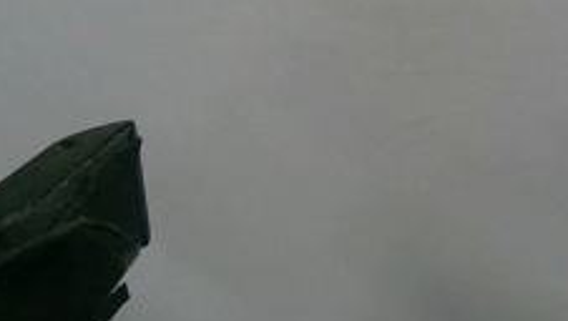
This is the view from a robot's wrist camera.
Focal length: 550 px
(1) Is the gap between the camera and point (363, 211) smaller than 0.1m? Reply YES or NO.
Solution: NO
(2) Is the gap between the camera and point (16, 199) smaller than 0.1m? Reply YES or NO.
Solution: YES
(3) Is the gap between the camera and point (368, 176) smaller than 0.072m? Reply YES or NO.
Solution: NO
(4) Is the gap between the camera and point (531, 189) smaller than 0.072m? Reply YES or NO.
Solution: NO
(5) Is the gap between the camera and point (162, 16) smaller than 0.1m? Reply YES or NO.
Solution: NO
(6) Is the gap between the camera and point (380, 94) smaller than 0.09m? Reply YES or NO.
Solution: NO
